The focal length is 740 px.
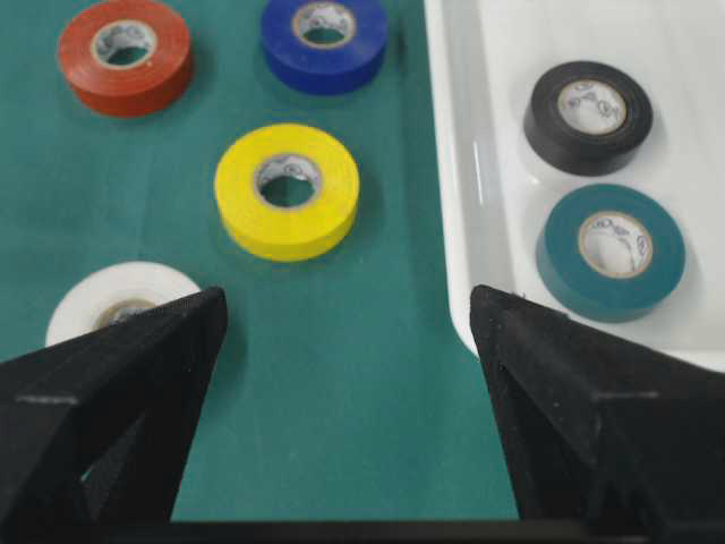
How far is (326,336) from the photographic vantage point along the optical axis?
36.1 centimetres

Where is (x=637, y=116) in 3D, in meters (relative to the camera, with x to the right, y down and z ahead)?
(0.152, -0.090, 0.398)

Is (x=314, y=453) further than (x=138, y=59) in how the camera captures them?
No

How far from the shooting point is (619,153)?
38.8 centimetres

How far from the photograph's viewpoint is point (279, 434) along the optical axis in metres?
0.338

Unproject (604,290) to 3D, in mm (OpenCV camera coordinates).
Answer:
(119, 4, 354)

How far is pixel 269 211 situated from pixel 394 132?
95 mm

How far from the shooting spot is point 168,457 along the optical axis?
0.125m

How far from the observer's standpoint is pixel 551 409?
0.347 feet

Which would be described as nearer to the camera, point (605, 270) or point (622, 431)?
point (622, 431)

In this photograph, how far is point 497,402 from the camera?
0.135 meters

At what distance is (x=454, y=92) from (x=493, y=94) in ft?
0.173

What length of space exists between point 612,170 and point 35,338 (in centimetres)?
31.1

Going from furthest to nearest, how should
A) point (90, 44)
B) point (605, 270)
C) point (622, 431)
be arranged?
point (90, 44) > point (605, 270) > point (622, 431)

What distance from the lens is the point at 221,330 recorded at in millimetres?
153

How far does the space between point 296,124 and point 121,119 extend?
0.098 meters

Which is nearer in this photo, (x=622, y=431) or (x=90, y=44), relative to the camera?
(x=622, y=431)

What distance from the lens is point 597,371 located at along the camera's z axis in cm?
9.8

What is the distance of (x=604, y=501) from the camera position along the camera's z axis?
0.092 m

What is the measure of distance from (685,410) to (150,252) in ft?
1.075

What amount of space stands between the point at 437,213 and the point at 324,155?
68mm

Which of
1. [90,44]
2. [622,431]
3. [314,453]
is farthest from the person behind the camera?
[90,44]

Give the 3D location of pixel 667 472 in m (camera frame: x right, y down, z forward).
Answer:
(0.033, 0.020, 0.078)
